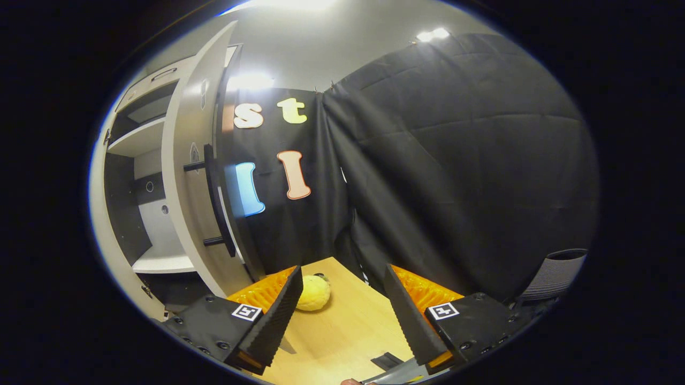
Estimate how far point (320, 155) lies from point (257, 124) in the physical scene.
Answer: About 482 millimetres, straight-line.
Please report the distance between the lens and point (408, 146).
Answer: It's about 696 millimetres away.
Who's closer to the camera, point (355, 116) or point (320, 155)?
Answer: Point (355, 116) is in front.
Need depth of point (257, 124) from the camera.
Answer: That's 833 millimetres.
